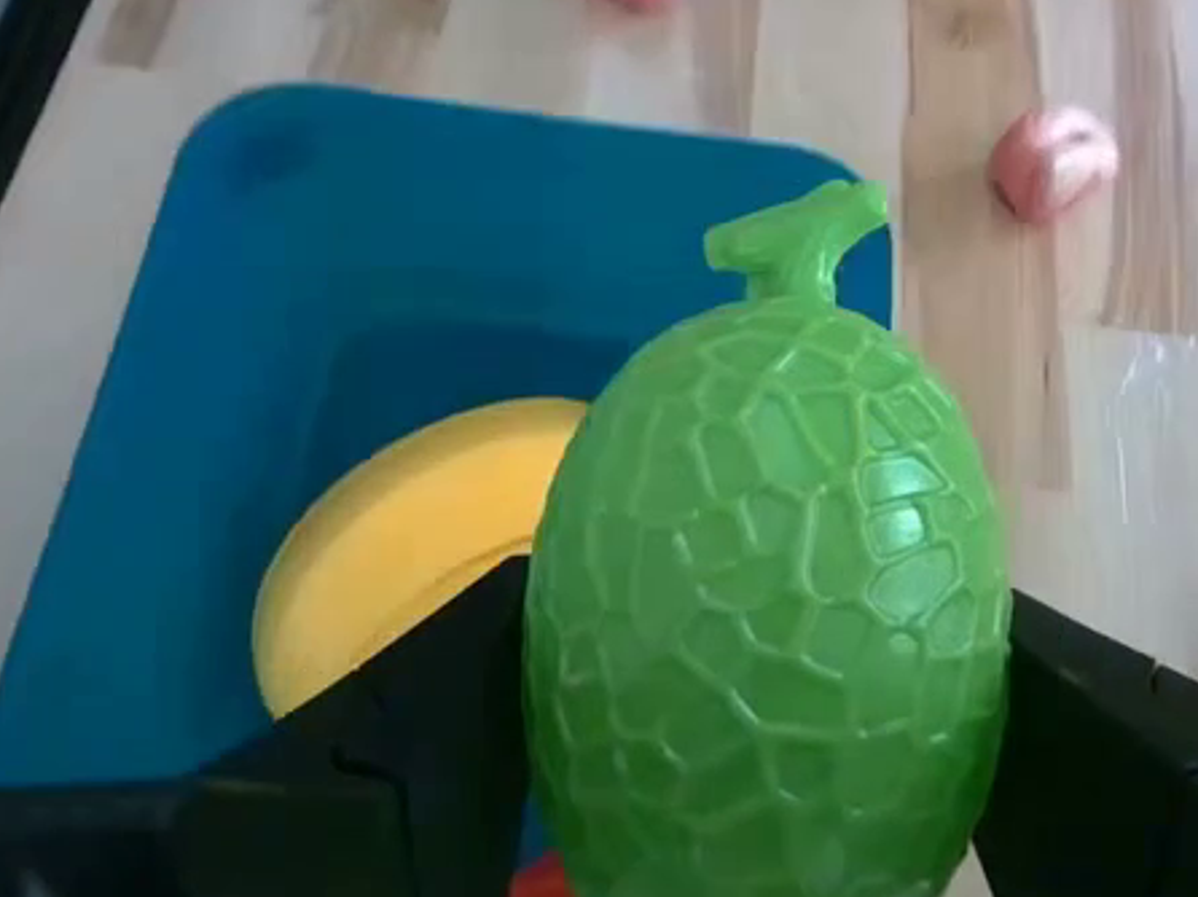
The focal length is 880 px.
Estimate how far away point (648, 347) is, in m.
0.090
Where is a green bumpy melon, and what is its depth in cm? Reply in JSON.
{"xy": [764, 651], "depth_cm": 7.3}
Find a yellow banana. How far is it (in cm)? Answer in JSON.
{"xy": [431, 514], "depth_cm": 16.0}
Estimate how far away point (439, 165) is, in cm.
16.4
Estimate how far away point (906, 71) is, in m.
0.258
